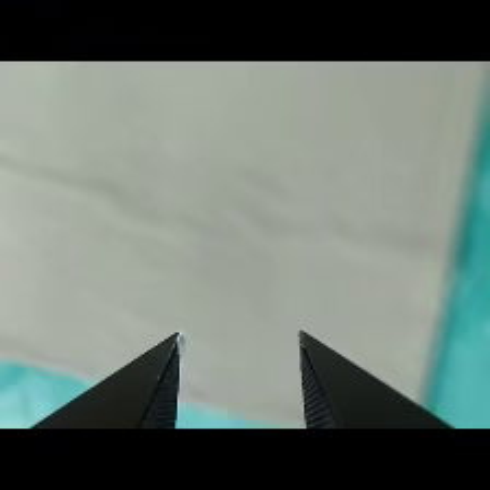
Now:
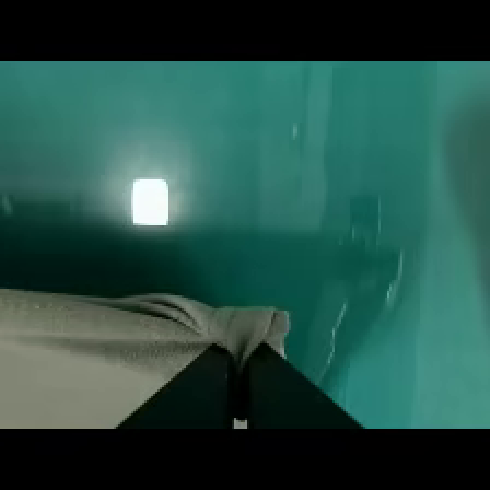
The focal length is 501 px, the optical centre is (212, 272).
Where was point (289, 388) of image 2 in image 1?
on the gripper
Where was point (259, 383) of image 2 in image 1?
on the gripper
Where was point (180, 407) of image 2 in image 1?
on the gripper
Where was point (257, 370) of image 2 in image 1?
on the gripper
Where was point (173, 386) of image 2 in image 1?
on the gripper
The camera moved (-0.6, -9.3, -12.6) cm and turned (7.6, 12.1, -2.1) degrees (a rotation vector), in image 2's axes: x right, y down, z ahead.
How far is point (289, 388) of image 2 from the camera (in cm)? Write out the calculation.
Same point in image 1: it moves with the camera, so can't triangulate
Estimated depth ≈ 12.1 cm
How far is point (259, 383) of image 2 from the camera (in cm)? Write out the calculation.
Same point in image 1: it moves with the camera, so can't triangulate
Estimated depth ≈ 12.7 cm
